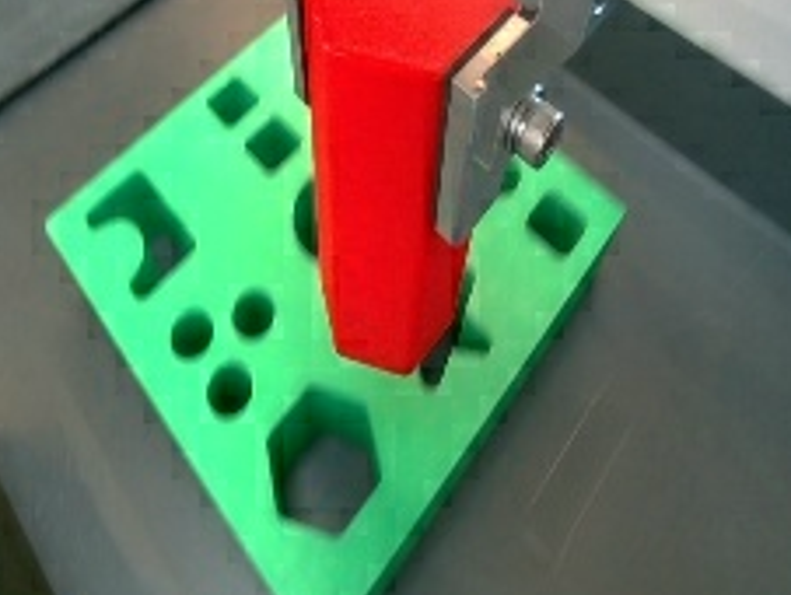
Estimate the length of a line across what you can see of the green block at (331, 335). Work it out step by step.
Real span ~ 24.0 cm
Edges: (98, 179), (481, 436)
Span in the image = sqrt((481 - 98)**2 + (436 - 179)**2) = 461 px
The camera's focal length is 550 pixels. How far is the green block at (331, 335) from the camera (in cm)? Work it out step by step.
Distance = focal length * real span / span in the image = 550 * 24.0 / 461 = 28.6 cm
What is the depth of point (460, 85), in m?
0.109
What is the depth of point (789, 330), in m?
0.322
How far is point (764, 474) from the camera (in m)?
0.287
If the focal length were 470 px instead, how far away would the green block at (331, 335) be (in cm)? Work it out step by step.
Distance = focal length * real span / span in the image = 470 * 24.0 / 461 = 24.5 cm
